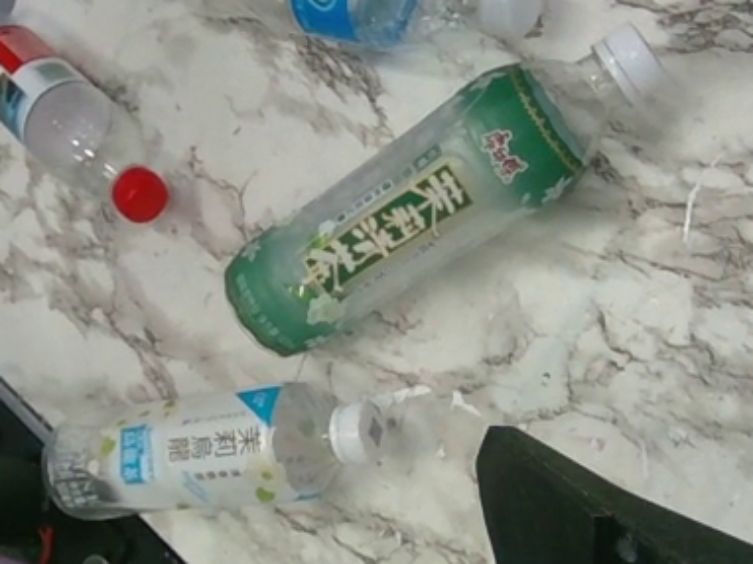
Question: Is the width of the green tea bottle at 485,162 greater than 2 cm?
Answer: yes

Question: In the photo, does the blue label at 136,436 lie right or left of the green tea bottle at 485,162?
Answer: left

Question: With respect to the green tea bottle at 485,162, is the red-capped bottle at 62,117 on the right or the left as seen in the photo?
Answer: left

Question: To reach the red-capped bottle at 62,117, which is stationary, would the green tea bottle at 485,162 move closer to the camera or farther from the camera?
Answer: farther

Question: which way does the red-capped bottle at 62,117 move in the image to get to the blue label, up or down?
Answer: down

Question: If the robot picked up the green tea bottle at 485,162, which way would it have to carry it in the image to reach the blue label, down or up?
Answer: down

